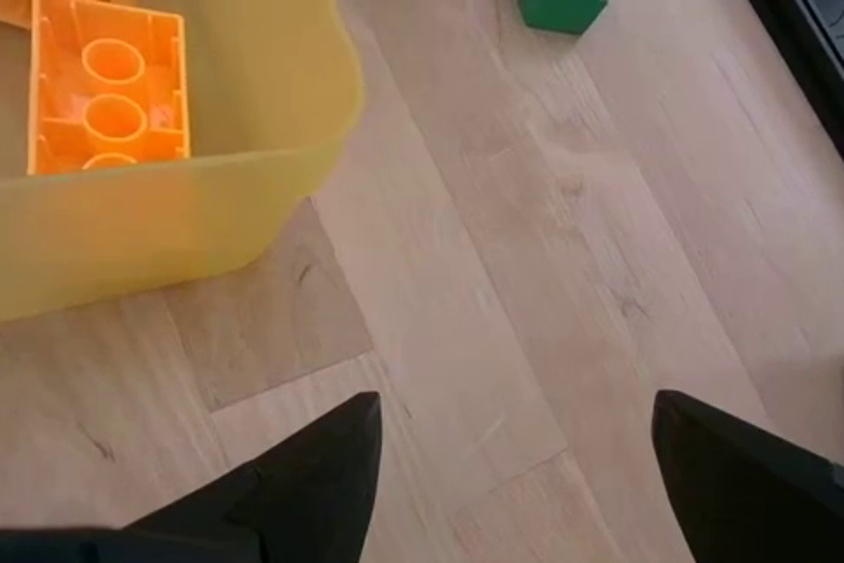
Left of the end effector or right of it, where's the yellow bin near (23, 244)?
Left
